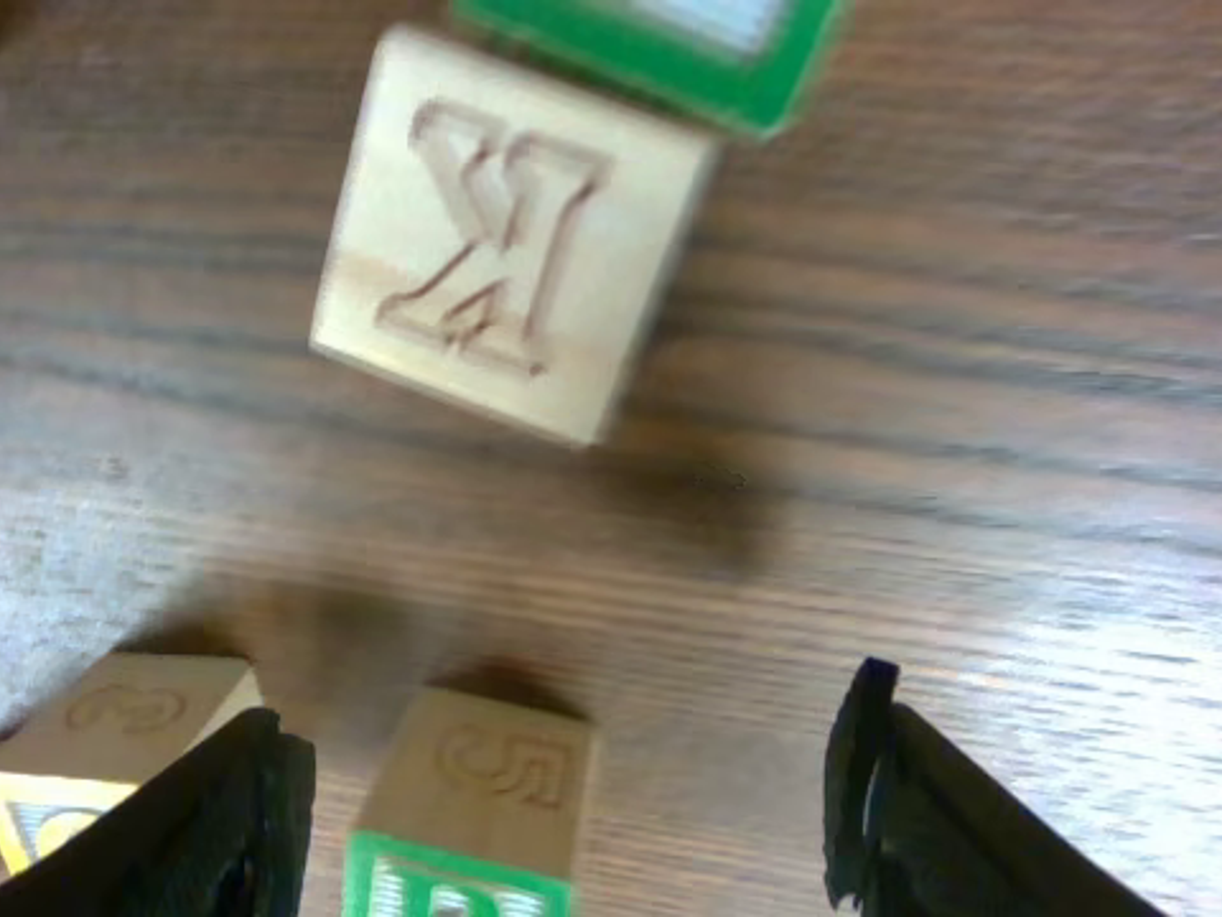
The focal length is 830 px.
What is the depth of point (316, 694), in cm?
13.9
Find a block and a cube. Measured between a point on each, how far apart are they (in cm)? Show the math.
Block: pixel (520, 189), depth ≈ 7.4 cm
Cube: pixel (148, 704), depth ≈ 13.0 cm
Gap across the image ≈ 8.6 cm
Depth gap = 13.0 − 7.4 = 5.6 cm
Total distance = √(gap across the image² + depth gap²) = √(8.6² + 5.6²) = 10.3 cm
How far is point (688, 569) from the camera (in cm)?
11.8
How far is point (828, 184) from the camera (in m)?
0.097
